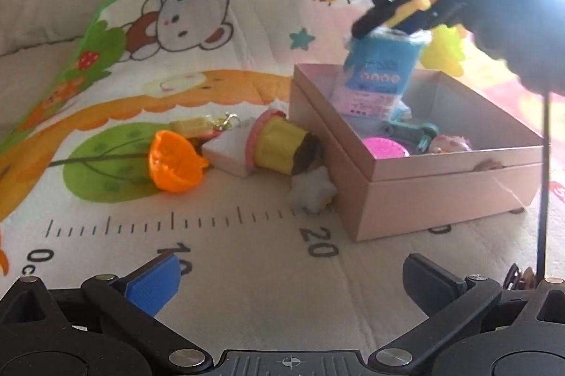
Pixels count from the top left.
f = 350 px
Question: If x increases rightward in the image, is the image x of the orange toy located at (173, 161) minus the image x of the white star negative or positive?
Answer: Negative.

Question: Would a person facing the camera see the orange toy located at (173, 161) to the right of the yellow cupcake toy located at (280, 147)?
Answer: Yes.

